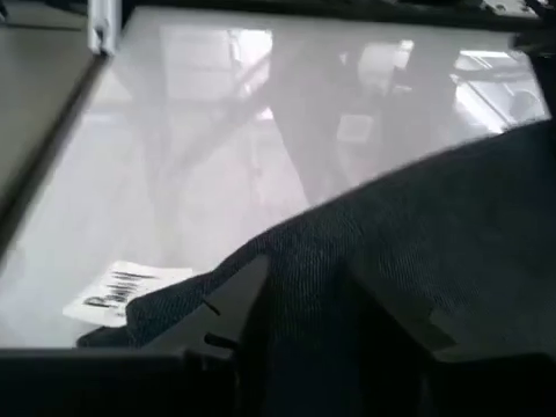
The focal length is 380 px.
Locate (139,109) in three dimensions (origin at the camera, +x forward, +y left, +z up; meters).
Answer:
(0.237, 0.089, 0.063)

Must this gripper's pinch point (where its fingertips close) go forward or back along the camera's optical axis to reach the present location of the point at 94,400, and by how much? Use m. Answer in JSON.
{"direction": "back", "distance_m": 0.075}

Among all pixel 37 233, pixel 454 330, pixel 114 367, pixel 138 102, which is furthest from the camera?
pixel 138 102

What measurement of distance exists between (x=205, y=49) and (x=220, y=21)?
0.193ft

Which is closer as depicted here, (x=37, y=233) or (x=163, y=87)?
(x=37, y=233)

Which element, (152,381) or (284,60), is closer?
(152,381)

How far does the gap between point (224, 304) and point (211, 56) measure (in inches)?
10.44

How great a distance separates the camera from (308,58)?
30.6cm

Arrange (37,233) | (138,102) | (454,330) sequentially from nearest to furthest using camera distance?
1. (454,330)
2. (37,233)
3. (138,102)

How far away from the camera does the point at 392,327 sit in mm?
74

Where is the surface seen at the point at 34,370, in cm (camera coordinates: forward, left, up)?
(3.3, 2.2, -1.5)

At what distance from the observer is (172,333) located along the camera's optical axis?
62 mm

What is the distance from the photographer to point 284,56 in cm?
30.6

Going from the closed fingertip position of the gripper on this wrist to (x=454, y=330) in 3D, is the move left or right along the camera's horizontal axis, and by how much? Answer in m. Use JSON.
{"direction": "right", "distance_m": 0.023}

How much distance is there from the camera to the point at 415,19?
374mm

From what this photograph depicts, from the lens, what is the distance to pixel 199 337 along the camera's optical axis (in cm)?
6.1

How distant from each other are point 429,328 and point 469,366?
14 millimetres

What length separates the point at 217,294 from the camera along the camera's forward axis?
0.078m

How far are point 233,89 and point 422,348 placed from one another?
23.4cm

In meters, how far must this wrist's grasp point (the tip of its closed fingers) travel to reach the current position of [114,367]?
0.079

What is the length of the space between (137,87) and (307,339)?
22.0cm

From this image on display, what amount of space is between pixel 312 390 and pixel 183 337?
0.054 metres

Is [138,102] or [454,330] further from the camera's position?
[138,102]

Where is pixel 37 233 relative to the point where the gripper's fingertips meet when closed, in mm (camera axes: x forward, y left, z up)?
(54, 115, 8)

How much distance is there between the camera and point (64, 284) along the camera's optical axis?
0.147m

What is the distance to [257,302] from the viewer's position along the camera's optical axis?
0.080 metres

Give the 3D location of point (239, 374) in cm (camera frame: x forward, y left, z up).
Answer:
(6.7, 0.7, -3.0)
